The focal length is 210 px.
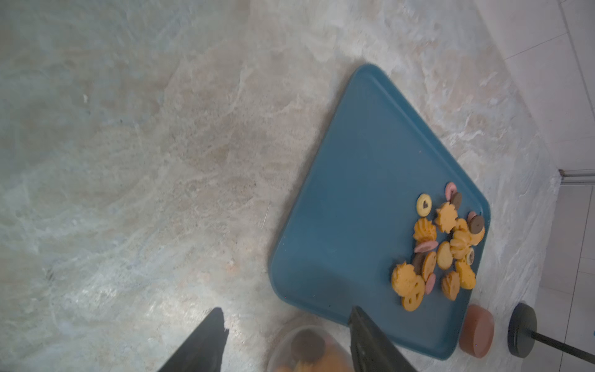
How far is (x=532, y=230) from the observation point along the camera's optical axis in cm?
49.2

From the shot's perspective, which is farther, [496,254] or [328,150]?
[496,254]

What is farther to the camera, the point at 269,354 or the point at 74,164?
the point at 269,354

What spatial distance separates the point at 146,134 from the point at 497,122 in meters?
0.566

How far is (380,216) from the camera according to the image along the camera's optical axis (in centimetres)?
26.0

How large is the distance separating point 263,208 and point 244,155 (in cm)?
4.9

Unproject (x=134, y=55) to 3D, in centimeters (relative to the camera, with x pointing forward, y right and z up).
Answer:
(15.0, -11.2, 9.5)

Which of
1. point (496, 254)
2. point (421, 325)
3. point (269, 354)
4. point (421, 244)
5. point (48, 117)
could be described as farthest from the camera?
point (496, 254)

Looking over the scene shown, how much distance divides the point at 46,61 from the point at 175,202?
11.1 cm

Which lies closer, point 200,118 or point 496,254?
point 200,118

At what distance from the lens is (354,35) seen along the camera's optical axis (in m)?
0.237

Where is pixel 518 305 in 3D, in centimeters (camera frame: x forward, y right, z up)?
(47.2, 52.4, -23.4)

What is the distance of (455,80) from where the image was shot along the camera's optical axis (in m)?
0.328

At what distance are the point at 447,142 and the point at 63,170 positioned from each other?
0.443 meters

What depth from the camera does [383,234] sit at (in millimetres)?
265

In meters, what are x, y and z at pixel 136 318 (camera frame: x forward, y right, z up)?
(0.155, -0.114, -0.086)

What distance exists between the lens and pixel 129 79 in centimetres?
14.9

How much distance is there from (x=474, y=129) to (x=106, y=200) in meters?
0.511

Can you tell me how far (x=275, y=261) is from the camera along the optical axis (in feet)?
0.647

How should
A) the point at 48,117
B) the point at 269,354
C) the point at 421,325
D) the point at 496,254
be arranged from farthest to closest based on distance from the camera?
the point at 496,254
the point at 421,325
the point at 269,354
the point at 48,117

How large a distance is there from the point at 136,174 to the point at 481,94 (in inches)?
20.46

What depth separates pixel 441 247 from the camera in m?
0.306

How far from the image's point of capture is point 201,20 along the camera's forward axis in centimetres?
16.8
